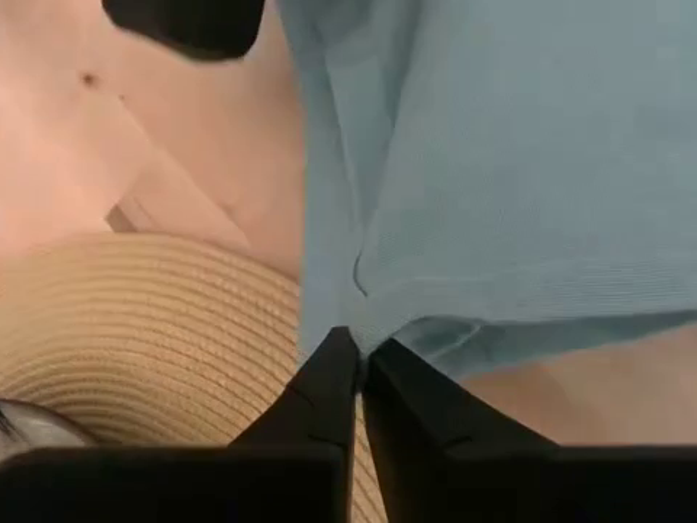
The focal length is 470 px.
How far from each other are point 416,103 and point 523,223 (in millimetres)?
54

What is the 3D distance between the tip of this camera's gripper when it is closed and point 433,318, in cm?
3.5

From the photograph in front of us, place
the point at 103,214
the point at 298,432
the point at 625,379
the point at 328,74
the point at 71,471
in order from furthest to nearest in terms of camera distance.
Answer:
the point at 103,214 → the point at 328,74 → the point at 625,379 → the point at 298,432 → the point at 71,471

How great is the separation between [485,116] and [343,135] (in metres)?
0.050

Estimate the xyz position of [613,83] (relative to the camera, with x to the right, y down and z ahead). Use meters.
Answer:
(0.082, -0.055, 0.153)

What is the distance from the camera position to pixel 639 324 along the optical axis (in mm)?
145

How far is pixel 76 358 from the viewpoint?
0.659 ft

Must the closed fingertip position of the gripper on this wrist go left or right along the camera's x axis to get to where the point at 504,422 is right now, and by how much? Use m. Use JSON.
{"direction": "right", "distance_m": 0.020}

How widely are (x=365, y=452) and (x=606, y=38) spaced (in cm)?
15.6

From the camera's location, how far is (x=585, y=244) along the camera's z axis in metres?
0.145

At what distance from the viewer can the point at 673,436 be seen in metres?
0.144

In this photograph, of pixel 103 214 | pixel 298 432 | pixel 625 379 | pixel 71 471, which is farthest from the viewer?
pixel 103 214

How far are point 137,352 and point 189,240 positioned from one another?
0.053 metres

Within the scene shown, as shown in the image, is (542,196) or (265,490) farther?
(542,196)

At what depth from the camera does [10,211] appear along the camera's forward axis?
224mm

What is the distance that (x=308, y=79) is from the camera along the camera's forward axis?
183 mm

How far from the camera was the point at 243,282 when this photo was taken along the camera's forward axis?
0.602ft

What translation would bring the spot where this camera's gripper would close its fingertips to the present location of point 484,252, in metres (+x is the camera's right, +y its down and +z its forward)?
(0.040, -0.022, 0.040)

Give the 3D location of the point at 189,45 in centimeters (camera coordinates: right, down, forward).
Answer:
(-4.6, -6.2, 13.1)

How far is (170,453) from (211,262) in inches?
6.34

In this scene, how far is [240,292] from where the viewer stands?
0.601ft

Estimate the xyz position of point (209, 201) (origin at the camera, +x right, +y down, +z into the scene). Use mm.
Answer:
(-58, -25, 192)

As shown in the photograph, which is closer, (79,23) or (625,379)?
(625,379)

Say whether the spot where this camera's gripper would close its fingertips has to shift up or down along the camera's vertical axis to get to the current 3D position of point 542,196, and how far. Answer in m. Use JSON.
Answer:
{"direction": "up", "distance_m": 0.039}

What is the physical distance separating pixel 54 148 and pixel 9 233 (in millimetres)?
49

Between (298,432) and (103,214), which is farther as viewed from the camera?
(103,214)

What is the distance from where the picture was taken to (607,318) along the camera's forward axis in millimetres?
145
